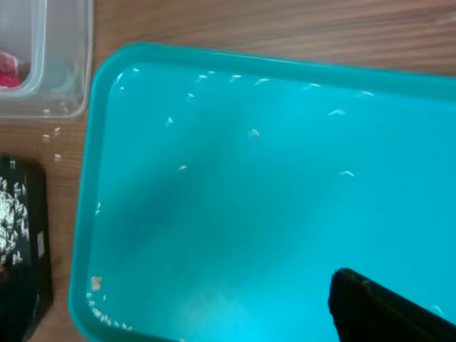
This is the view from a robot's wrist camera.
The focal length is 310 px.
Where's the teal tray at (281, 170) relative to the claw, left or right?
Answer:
right
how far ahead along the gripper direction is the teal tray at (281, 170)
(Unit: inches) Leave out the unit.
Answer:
7.3
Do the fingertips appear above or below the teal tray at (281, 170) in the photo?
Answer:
below
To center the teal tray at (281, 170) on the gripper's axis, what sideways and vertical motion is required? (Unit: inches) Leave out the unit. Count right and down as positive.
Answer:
(3.5, 2.0)
